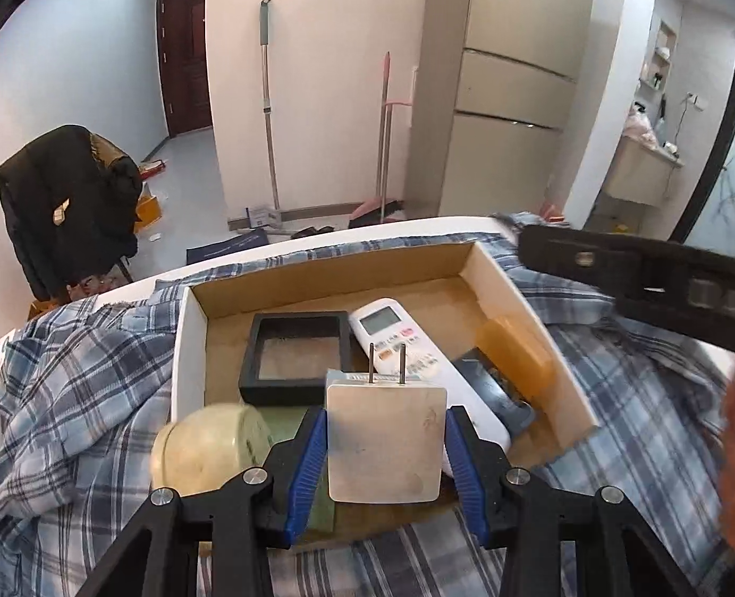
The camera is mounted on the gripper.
### Tell me: pixel [135, 190] or pixel [154, 254], which is nearer the camera? Answer in a sentence.
That would be pixel [135, 190].

### Depth to pixel [515, 118], please. Tell me briefly.
Looks like 1025 millimeters.

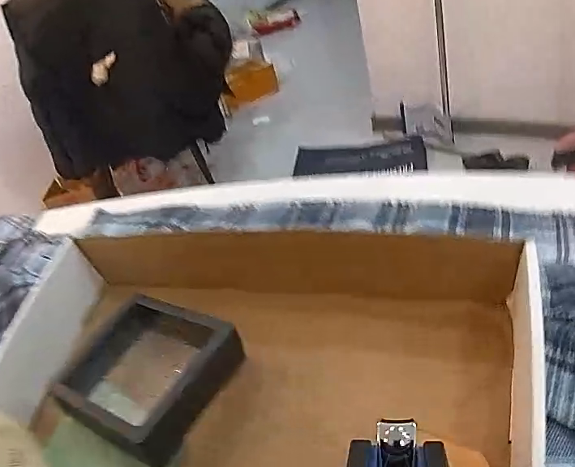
### Tell me: pixel [278, 91] or pixel [476, 52], which is nearer the camera? Answer in a sentence.
That would be pixel [476, 52].

### Depth to pixel [274, 371], please. Tell me briefly.
Looks like 212 millimeters.

